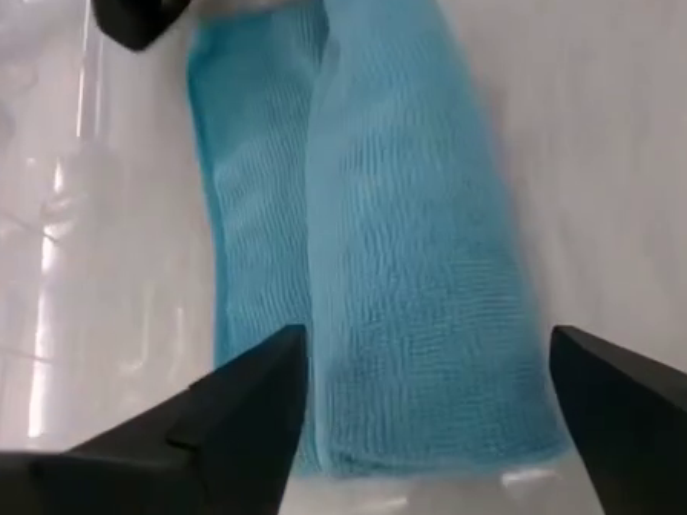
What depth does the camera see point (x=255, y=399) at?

0.077 metres

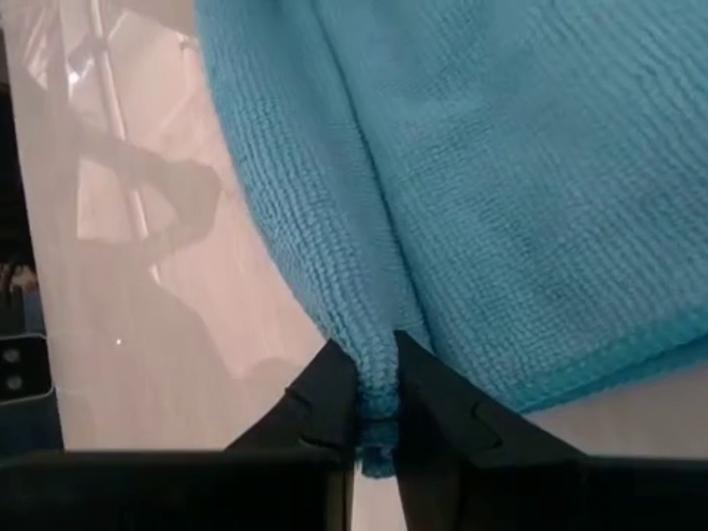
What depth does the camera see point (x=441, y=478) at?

0.068 metres

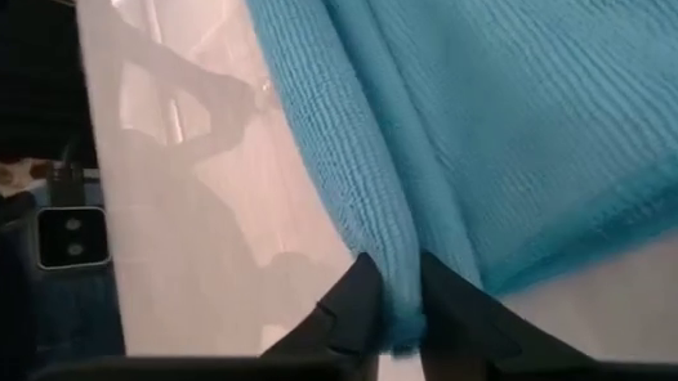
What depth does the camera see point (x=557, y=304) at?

0.110 metres

